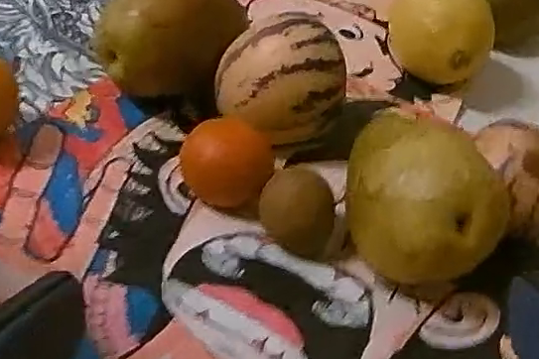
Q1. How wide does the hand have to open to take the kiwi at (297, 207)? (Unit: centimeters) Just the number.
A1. 2.8

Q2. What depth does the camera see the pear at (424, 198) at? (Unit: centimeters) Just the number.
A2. 22.7

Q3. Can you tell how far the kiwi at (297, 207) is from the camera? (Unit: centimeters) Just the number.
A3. 24.7

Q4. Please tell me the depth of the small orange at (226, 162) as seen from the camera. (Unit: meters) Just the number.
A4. 0.257

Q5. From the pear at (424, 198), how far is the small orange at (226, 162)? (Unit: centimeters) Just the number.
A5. 7.1

